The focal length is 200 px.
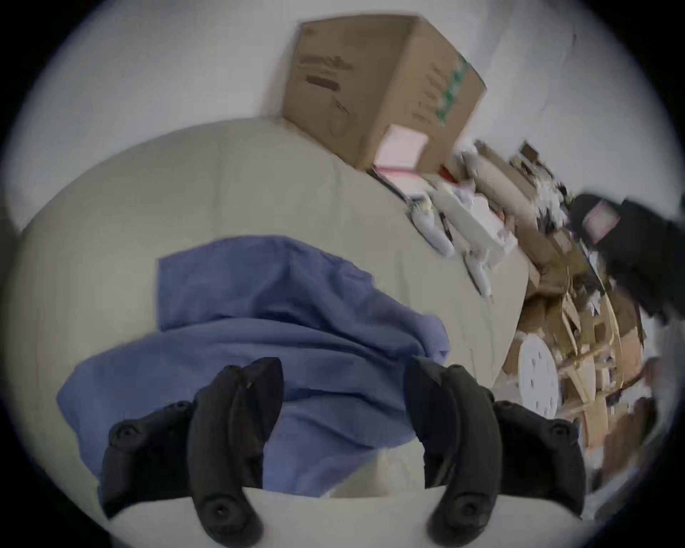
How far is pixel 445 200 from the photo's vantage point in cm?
53.5

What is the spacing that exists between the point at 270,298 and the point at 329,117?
2.038ft

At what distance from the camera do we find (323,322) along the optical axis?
23.7 cm

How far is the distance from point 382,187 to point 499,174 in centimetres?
74.5

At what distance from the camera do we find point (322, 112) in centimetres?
54.7

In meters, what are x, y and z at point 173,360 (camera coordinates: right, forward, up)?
(-0.196, 0.168, -0.099)

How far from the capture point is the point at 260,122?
0.658 metres

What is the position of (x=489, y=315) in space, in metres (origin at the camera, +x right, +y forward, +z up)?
(0.324, 0.369, -0.090)

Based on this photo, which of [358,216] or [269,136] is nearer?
[358,216]

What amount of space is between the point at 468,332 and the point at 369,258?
0.235 m

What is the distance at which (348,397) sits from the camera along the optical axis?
0.209 m

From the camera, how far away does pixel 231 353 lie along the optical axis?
195mm

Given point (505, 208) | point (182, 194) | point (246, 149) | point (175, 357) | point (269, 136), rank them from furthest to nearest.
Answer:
1. point (505, 208)
2. point (269, 136)
3. point (246, 149)
4. point (182, 194)
5. point (175, 357)

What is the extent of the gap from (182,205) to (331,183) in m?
0.341

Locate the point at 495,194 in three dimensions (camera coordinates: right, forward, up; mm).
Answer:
(671, 687, 355)

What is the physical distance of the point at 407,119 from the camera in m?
0.459

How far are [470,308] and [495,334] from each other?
0.288 ft

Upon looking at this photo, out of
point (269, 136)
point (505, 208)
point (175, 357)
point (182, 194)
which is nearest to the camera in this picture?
point (175, 357)

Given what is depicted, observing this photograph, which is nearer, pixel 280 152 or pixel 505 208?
pixel 280 152

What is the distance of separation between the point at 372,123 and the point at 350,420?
0.626m

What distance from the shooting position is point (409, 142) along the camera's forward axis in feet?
1.804

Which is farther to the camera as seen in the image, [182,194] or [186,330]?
[182,194]

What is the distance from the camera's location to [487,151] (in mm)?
987
